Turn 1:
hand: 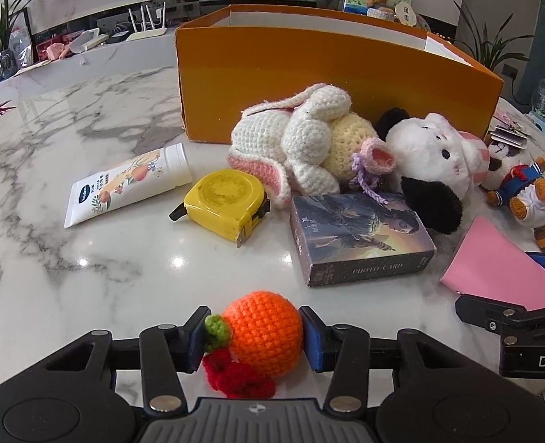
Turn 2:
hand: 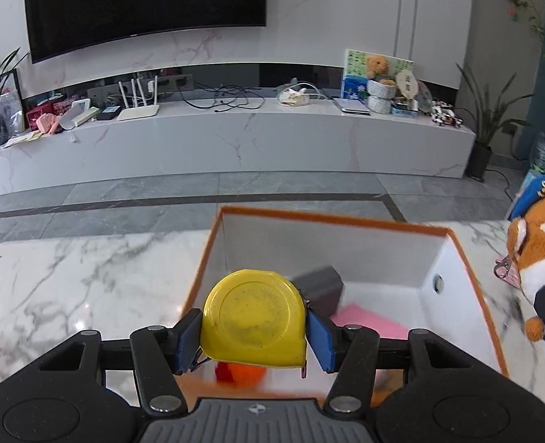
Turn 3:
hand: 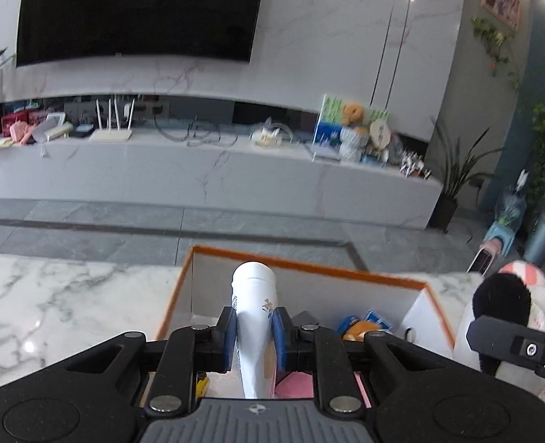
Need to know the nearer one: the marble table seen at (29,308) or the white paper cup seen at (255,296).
The white paper cup, by the look of it.
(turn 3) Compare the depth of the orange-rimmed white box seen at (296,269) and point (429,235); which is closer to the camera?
The orange-rimmed white box seen at (296,269) sits closer.
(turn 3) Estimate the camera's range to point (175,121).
I'd estimate 147.3cm.
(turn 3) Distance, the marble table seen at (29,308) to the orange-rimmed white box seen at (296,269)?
approx 36.5cm
